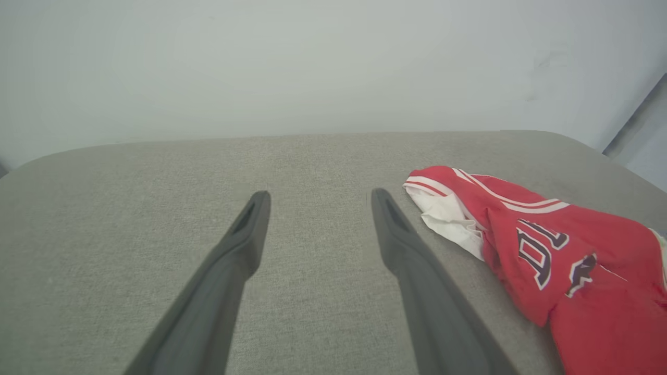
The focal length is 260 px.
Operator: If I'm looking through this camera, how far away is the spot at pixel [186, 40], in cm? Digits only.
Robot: 48
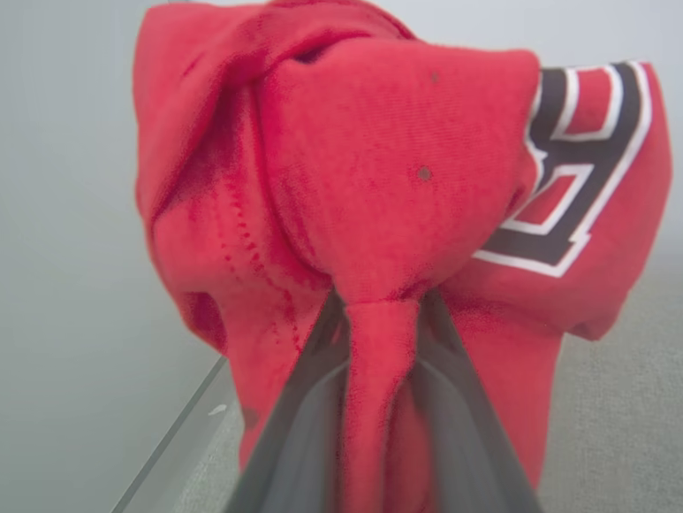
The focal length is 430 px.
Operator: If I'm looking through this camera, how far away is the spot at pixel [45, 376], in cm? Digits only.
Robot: 45
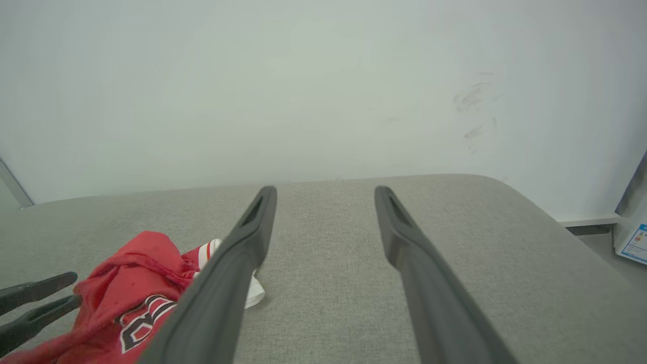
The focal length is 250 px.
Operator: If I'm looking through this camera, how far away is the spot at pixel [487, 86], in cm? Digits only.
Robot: 56
